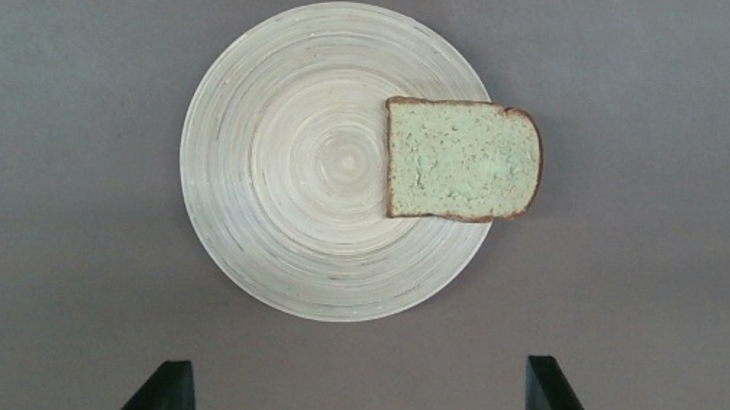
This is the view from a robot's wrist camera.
Does a move to the right take the gripper toward the plate at (286,122)? Format: JSON
Answer: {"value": false}
Camera directions only: what left/right, up/down and forward/back move takes the plate at (286,122) to the bread at (462,158)? Use cm. Count right and down and forward as positive. Format: JSON
Answer: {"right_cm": 16.7, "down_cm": 3.5, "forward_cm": -3.5}
